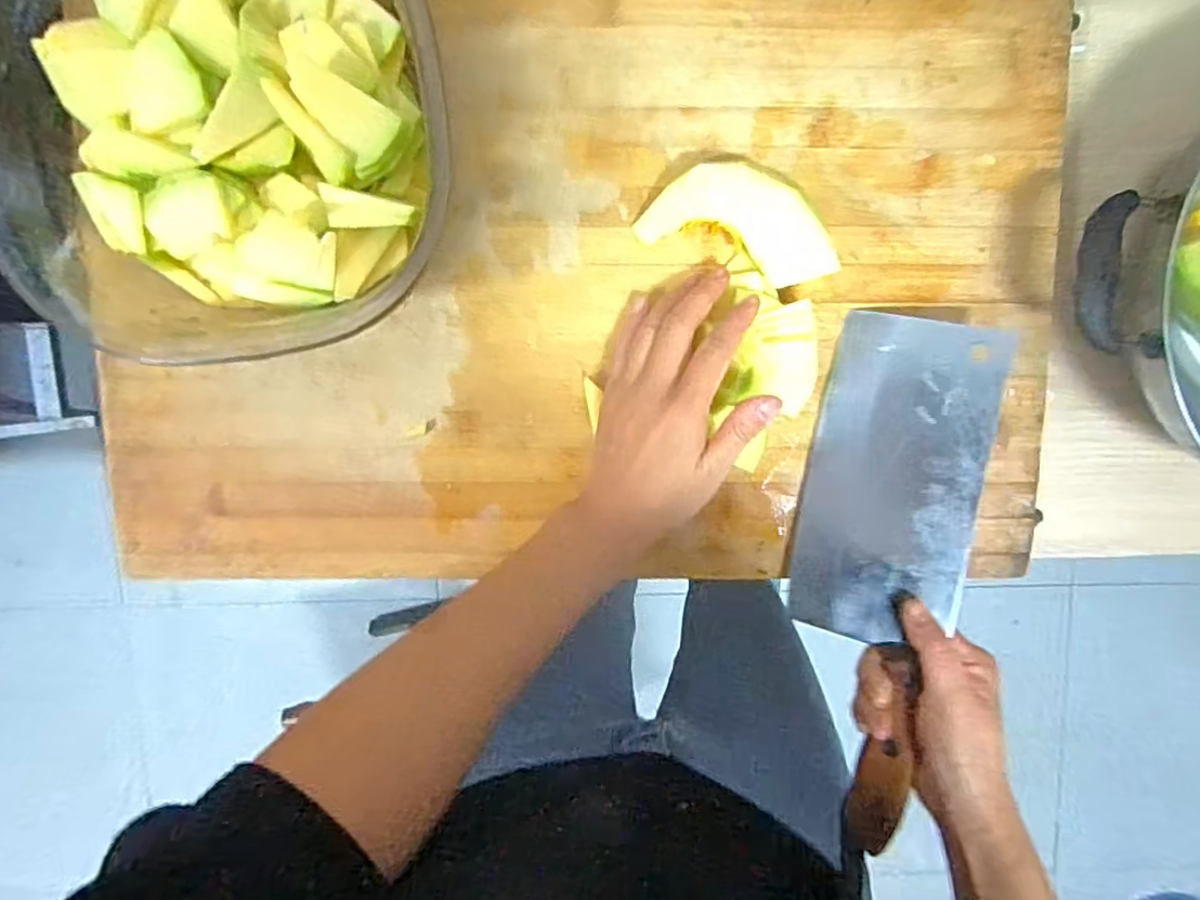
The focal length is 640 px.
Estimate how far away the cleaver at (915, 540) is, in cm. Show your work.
Edges: (960, 323), (848, 841)
Real size ≈ 31.6 cm
Apparent size = √((960 − 848)² + (841 − 323)²) = 530 px
Distance = focal length × real size ÷ apparent size = 640 × 31.6 ÷ 530 = 38.2 cm
